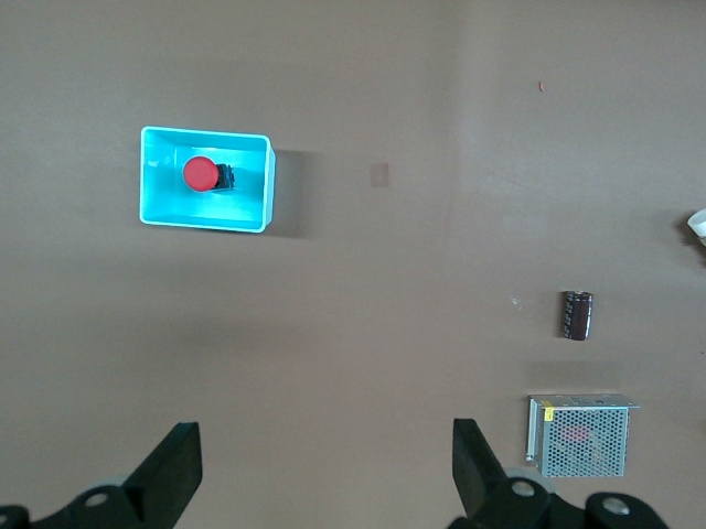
Should you shift left or right to be lined up with the red button at [201, 172]?
left
The red button at [201, 172]: still ahead of the fingertips after they advance 200 millimetres in the direction they face? True or false?
true
how much up/down does the arm need to go, in the gripper's frame, to face the red button at [201, 172] straight on
up: 141 millimetres
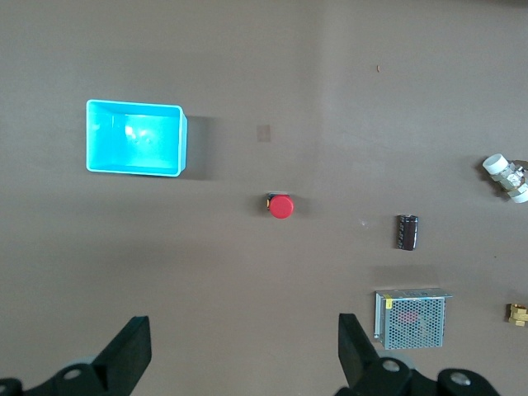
Should you shift left or right to be lined up with the red button?
right
how much up/down does the arm need to go, in the gripper's frame, to face the red button straight on
up: 25 millimetres
